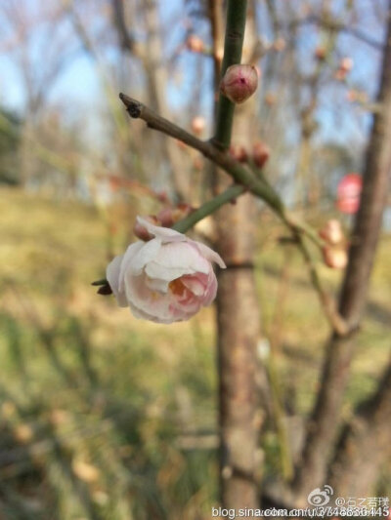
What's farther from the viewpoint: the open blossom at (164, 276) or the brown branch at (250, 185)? The brown branch.
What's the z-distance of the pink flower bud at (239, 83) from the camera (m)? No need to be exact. 0.14 m.
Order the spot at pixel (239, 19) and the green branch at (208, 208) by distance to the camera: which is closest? The spot at pixel (239, 19).
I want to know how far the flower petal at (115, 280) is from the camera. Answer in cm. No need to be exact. 15 cm.
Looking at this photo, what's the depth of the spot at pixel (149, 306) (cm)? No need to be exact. 15 cm.
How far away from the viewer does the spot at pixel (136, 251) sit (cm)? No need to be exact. 15 cm.
